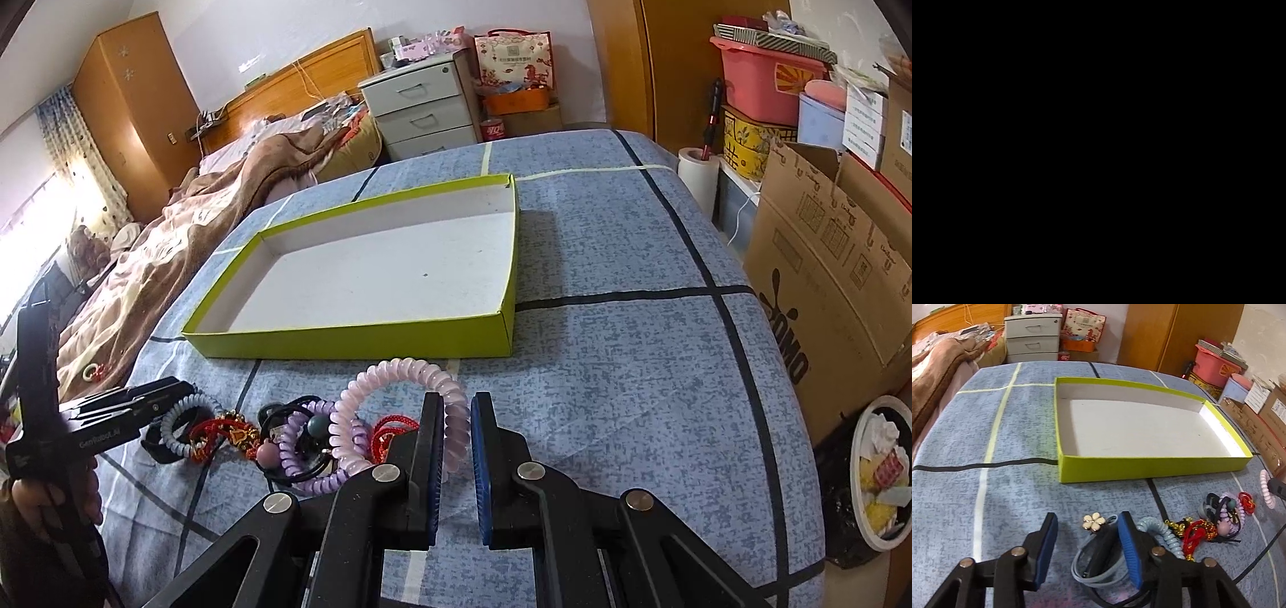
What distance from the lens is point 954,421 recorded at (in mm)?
177

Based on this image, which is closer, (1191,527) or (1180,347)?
(1191,527)

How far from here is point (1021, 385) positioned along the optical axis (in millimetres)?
255

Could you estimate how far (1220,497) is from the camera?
0.16 m

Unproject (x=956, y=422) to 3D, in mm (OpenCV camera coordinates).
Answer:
(-182, -49, 176)

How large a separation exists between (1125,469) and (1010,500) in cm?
9.8

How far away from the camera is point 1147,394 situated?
10.50 inches

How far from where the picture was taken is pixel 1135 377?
34.9 centimetres

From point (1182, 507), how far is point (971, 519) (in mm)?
184

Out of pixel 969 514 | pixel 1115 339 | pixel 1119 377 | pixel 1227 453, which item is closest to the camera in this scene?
pixel 969 514

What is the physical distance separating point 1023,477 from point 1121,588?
0.386 feet

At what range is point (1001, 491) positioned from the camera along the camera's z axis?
13.1cm

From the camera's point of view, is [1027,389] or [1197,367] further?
[1197,367]

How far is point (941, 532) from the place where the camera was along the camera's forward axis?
9.0 centimetres

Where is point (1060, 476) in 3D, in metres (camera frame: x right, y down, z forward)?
(-0.032, 0.016, 0.144)

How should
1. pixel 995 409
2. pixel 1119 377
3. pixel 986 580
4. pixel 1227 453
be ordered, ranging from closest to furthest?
pixel 986 580
pixel 995 409
pixel 1227 453
pixel 1119 377

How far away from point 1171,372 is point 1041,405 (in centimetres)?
109.4

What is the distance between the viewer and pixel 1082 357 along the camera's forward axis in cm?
141.2

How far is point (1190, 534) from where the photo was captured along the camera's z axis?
122 mm

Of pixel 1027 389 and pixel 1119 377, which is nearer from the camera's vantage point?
pixel 1027 389

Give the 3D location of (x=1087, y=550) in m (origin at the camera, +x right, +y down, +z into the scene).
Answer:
(-0.008, 0.067, 0.115)

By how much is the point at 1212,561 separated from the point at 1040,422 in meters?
0.20

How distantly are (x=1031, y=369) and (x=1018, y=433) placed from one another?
0.20 metres
